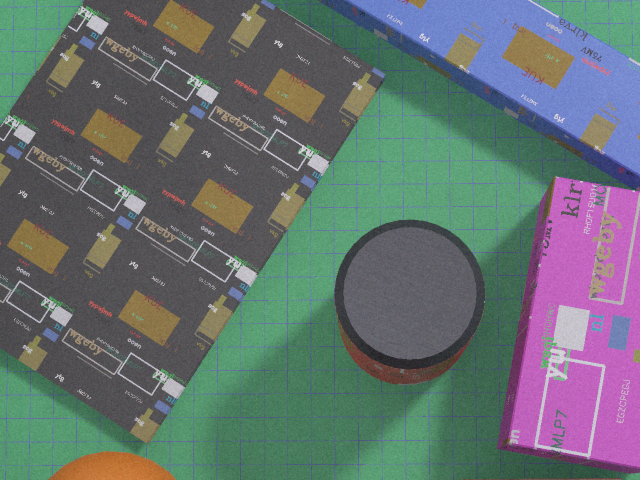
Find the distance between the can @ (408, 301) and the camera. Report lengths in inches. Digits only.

33.8

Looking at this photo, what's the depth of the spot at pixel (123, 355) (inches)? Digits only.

38.3

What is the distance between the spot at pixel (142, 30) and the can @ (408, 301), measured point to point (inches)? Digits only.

9.0

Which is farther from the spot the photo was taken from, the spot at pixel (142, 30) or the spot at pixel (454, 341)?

spot at pixel (142, 30)

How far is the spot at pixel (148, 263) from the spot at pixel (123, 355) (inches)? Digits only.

1.9

